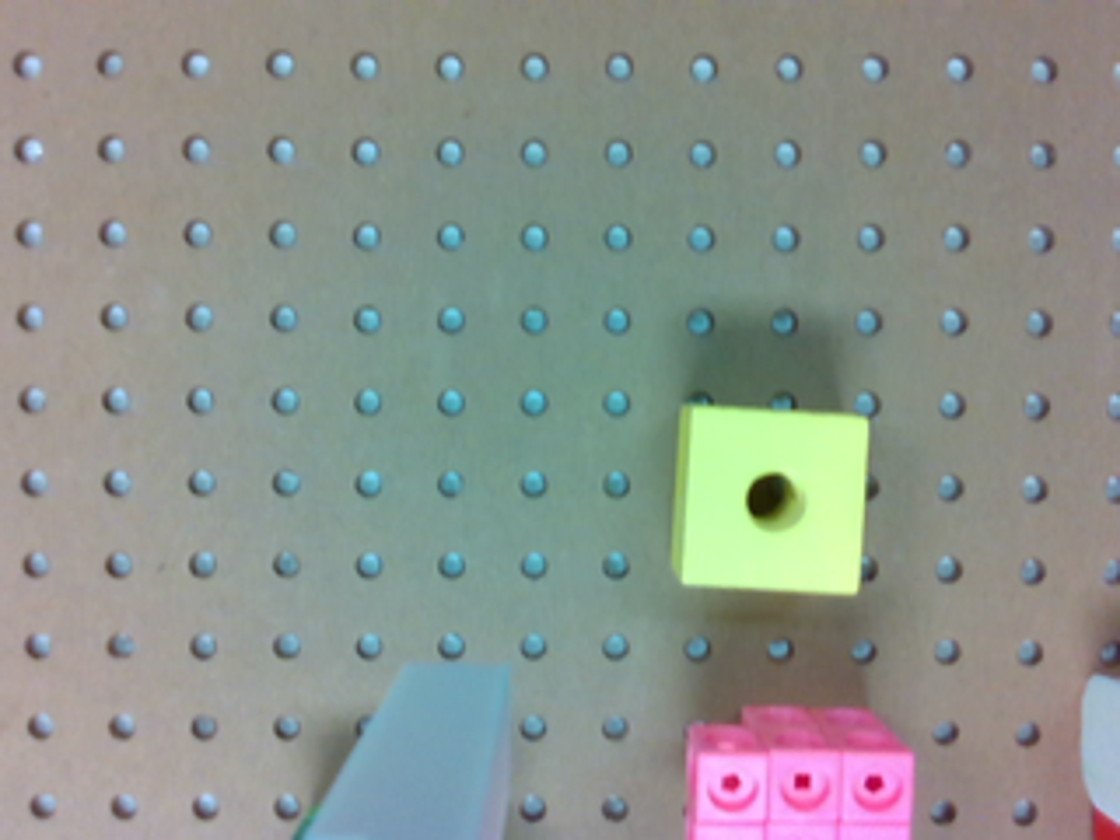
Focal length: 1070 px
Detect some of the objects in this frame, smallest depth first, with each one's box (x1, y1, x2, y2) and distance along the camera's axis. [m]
1. pink plastic block: [742, 707, 840, 826]; 0.292 m
2. pink plastic block: [690, 724, 770, 826]; 0.293 m
3. pink plastic block: [816, 707, 914, 826]; 0.293 m
4. yellow cube: [672, 406, 868, 595]; 0.329 m

